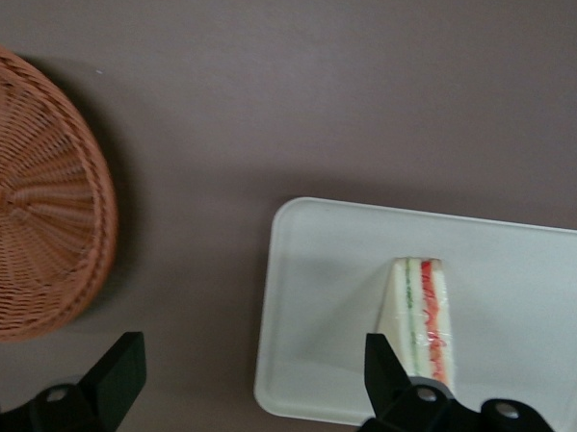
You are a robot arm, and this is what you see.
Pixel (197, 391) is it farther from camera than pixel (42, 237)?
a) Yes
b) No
a) Yes
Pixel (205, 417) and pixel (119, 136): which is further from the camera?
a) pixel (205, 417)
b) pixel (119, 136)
a) pixel (205, 417)
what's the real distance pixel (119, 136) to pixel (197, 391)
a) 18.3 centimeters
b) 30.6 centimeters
b) 30.6 centimeters
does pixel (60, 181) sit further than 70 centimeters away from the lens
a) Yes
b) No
b) No
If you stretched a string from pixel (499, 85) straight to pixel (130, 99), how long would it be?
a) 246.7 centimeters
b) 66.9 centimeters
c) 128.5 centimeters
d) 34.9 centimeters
d) 34.9 centimeters
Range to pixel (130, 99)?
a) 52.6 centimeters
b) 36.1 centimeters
b) 36.1 centimeters
